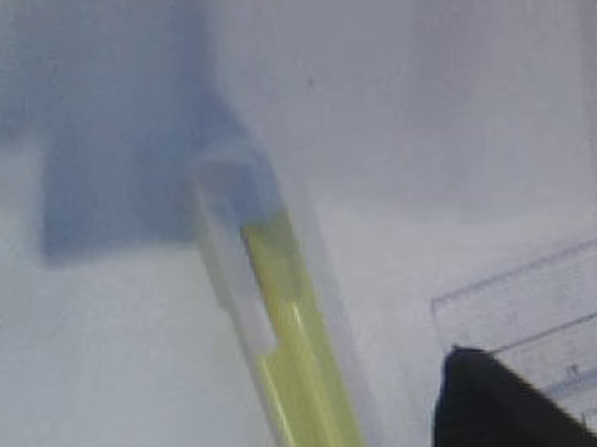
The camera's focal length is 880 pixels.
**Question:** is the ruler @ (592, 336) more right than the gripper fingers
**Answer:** Yes.

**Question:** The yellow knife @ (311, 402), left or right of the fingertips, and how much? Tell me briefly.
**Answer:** It comes to 2.2 centimetres right.

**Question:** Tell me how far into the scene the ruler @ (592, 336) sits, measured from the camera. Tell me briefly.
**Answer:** The camera is 17.4 centimetres from the ruler @ (592, 336).

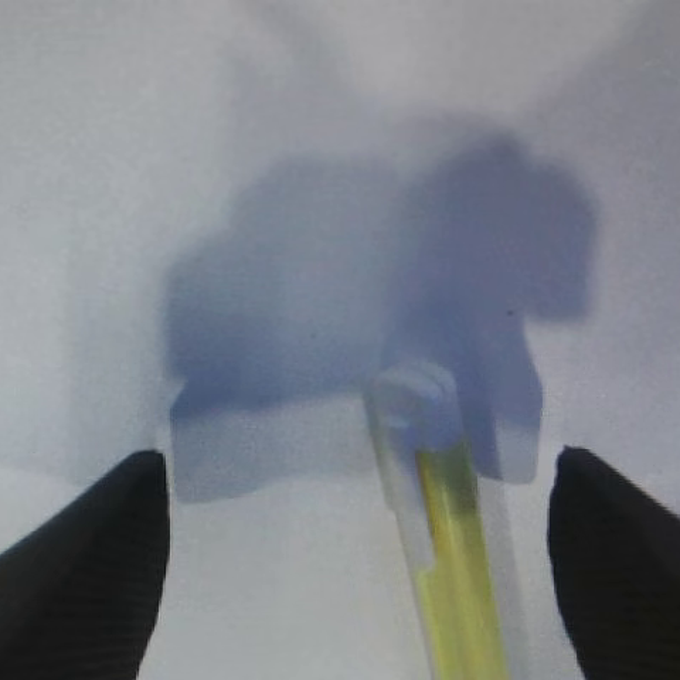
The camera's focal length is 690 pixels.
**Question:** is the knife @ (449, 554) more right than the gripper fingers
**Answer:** Yes.

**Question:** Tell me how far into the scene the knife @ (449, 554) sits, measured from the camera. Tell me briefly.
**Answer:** The camera is 12.4 centimetres from the knife @ (449, 554).

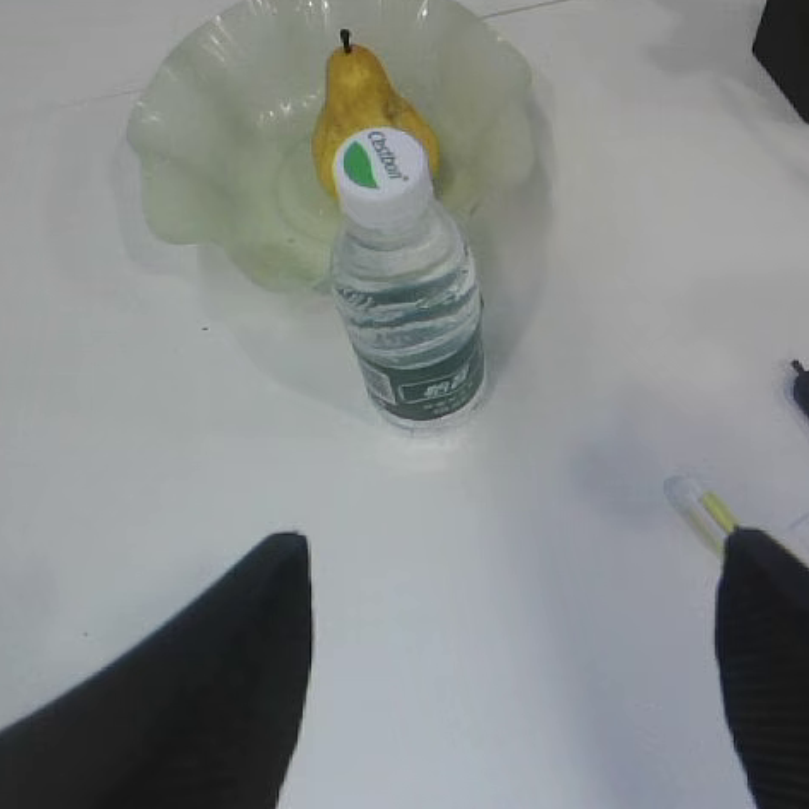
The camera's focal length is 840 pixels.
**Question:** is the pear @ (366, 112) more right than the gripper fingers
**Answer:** No.

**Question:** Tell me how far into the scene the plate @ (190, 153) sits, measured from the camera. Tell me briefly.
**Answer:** The camera is 46.7 centimetres from the plate @ (190, 153).

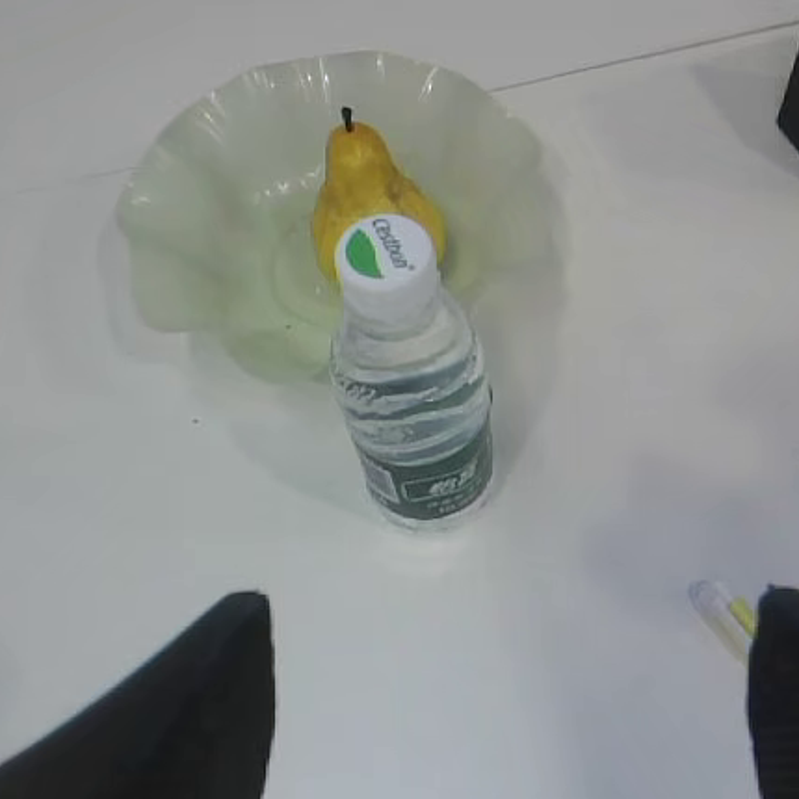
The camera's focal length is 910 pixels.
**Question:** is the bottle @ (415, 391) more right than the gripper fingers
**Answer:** No.

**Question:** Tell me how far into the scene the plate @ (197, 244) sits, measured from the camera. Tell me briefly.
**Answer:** The camera is 48.9 centimetres from the plate @ (197, 244).

